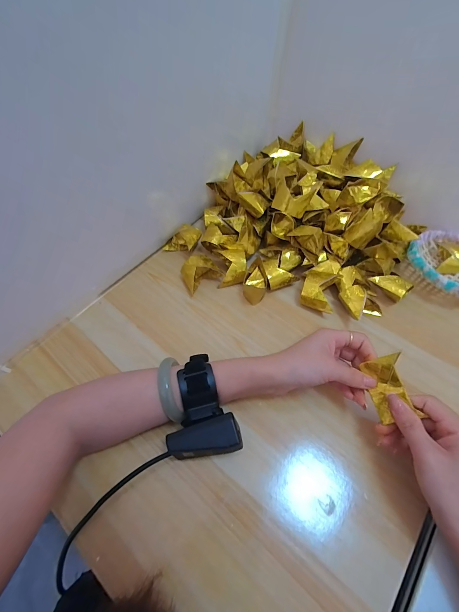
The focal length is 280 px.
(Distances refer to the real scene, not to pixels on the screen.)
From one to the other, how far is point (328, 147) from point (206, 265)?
0.939 feet

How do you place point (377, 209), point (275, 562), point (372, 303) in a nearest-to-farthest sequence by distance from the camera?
point (275, 562) → point (372, 303) → point (377, 209)

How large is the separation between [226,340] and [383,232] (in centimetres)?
29.0

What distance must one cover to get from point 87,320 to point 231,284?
8.03 inches

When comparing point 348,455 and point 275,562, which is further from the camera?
point 348,455

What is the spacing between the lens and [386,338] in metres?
0.369

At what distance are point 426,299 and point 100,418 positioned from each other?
0.440 meters

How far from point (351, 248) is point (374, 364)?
18.3 cm

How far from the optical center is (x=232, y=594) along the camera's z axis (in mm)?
235

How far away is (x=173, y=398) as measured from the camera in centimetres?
27.6

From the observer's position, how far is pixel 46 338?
0.361m

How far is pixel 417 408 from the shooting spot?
267 millimetres

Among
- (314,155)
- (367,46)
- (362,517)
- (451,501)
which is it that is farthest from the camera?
(367,46)

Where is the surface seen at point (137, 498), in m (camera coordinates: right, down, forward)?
(-0.091, 0.189, 0.276)

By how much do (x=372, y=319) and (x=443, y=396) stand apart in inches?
4.62

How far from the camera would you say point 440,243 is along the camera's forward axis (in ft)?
1.461

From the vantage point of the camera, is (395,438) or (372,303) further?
(372,303)

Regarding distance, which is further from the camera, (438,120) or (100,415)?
(438,120)

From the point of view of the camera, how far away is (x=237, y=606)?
23.2cm

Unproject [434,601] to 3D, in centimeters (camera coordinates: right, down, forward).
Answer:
(16.8, 24.2, 23.1)

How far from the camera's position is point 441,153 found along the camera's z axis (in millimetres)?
883

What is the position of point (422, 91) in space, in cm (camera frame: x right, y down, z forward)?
(58.7, -65.2, 85.4)

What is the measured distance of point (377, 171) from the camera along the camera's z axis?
0.407m
